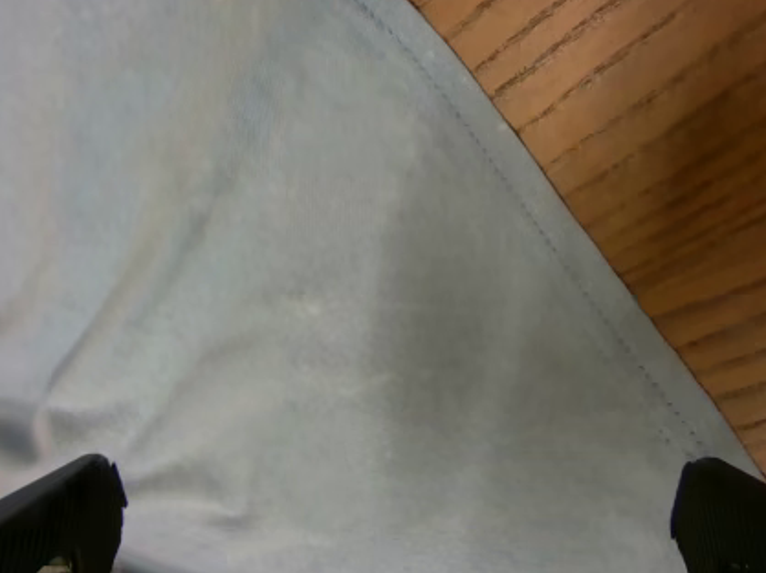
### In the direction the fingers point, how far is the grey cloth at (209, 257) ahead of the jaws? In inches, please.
4.3 in

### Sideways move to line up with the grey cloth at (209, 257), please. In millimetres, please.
left by 63 mm

